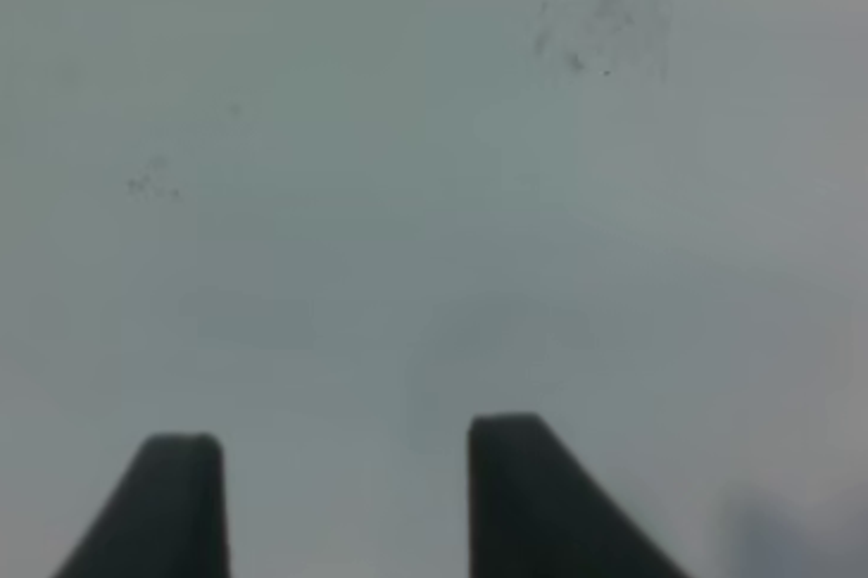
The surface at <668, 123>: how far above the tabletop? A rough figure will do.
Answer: 0 inches
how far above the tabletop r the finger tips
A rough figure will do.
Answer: 9 inches
